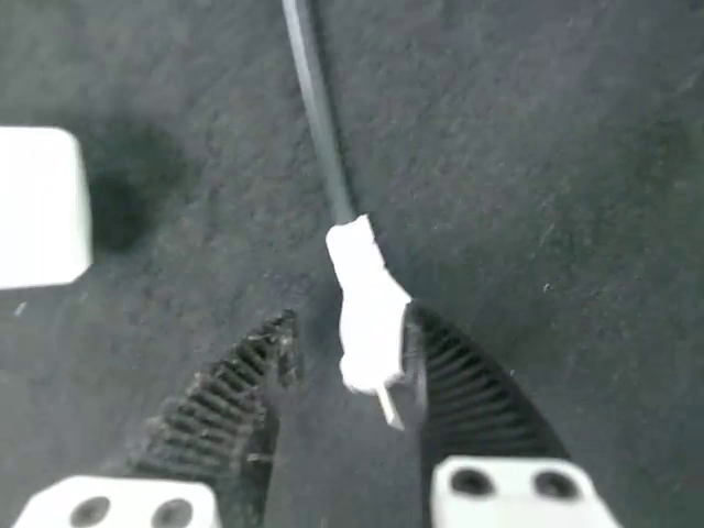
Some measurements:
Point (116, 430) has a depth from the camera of 137 mm.
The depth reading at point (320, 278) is 123 mm.
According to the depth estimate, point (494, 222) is 120 mm from the camera.
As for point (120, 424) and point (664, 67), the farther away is point (120, 424).
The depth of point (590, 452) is 147 mm.
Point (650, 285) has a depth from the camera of 128 mm.
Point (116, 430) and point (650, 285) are 146 mm apart.
